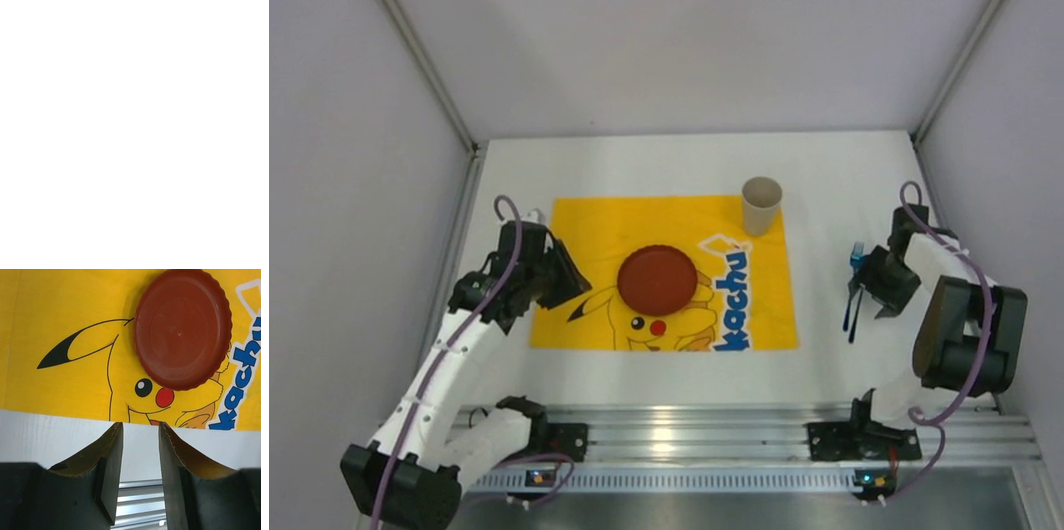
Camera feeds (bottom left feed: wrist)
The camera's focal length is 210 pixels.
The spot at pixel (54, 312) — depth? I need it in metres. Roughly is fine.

0.25 metres

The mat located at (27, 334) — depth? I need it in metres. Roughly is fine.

0.25 metres

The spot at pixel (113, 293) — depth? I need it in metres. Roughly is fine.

0.27 metres

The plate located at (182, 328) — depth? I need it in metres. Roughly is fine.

0.32 metres

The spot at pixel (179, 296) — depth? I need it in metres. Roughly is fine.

0.31 metres

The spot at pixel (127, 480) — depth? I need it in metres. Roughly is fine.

0.37 metres

